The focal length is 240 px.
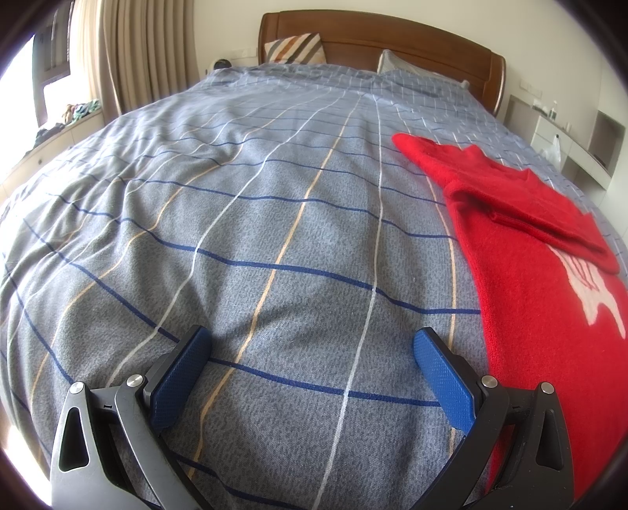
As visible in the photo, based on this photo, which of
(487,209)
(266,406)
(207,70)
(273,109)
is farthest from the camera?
(207,70)

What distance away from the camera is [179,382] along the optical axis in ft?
0.220

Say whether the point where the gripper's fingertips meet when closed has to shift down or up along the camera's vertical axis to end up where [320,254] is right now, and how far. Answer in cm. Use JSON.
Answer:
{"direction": "up", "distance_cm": 3.8}

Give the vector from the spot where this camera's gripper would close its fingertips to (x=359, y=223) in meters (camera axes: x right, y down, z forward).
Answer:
(0.027, -0.056, 0.002)

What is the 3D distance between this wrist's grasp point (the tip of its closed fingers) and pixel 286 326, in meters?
0.043

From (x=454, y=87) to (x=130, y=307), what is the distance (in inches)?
66.34

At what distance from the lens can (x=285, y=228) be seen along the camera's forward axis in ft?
0.424

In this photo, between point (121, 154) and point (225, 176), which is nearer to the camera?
point (225, 176)

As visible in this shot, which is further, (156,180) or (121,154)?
(121,154)

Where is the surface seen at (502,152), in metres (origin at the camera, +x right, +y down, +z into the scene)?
(0.394, -0.222, 0.342)

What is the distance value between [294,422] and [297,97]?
0.583m

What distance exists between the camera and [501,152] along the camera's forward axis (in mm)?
332

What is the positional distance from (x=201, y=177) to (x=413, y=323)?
0.181m

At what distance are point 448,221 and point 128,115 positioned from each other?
709 millimetres

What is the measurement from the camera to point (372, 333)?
90 mm

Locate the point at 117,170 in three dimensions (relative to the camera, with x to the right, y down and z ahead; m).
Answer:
(-0.224, -0.105, 0.201)

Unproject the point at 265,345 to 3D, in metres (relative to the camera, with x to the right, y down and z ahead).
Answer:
(-0.017, 0.031, 0.085)

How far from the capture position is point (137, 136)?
272 mm

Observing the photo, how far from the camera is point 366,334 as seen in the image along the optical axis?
9.0cm

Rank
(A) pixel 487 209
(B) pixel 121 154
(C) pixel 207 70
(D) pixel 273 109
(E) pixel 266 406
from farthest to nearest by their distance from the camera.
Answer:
(C) pixel 207 70, (D) pixel 273 109, (B) pixel 121 154, (A) pixel 487 209, (E) pixel 266 406

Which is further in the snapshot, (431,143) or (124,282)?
(431,143)

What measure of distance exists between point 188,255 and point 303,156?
135 mm

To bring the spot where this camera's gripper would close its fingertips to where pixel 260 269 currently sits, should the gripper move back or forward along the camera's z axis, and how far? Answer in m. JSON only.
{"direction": "back", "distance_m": 0.020}

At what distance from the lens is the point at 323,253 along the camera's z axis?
0.376ft

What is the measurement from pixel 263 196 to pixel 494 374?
16.4cm

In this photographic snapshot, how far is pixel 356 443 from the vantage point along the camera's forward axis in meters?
0.063

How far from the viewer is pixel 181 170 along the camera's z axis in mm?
180
